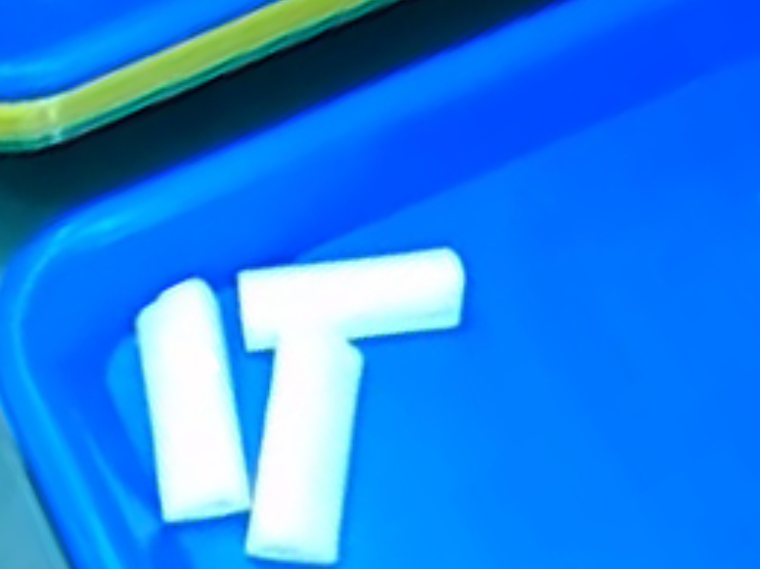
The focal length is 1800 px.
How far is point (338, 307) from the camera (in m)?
0.367
